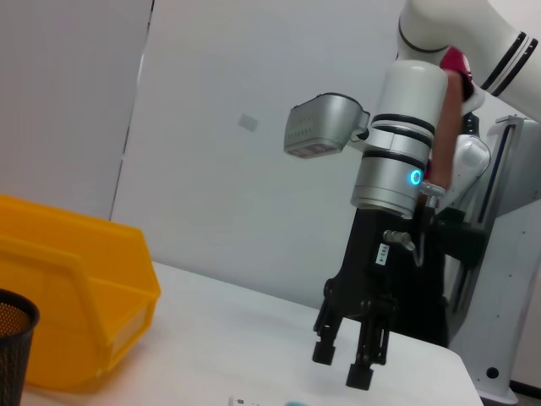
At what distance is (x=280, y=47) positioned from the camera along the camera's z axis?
830mm

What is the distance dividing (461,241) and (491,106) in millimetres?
717

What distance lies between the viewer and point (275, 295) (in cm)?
85.7

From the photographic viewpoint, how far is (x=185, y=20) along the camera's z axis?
33.30 inches

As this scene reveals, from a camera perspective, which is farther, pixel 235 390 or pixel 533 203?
pixel 533 203

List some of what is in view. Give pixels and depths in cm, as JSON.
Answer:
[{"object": "bin", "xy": [77, 280], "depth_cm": 41.1}]

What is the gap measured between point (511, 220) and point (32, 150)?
5.432 feet

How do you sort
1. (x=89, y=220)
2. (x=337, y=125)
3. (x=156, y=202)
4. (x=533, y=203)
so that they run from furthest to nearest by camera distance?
(x=533, y=203) > (x=156, y=202) > (x=89, y=220) > (x=337, y=125)

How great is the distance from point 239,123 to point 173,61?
5.91 inches

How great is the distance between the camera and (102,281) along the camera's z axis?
542 mm

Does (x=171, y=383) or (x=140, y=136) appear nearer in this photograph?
(x=171, y=383)

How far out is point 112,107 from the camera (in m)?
0.856

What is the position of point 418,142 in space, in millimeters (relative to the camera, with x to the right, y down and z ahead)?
(144, -59, 485)

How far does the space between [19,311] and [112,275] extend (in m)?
0.201

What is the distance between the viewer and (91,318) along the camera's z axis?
1.369 feet

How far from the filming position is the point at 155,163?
86.6 centimetres

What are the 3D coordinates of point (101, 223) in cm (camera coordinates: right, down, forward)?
(-17.0, 1.9, 53.9)

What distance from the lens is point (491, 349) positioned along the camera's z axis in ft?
6.419
